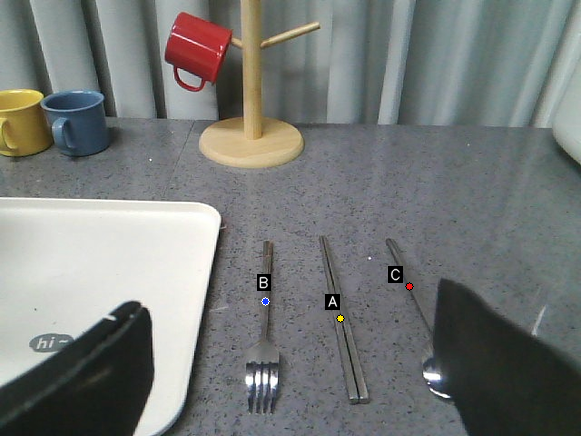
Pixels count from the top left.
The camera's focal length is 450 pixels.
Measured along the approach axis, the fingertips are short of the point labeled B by 23.6 centimetres.
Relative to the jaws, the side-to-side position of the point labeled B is 2.4 centimetres left.
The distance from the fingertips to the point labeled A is 26.8 centimetres.
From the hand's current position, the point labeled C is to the right.
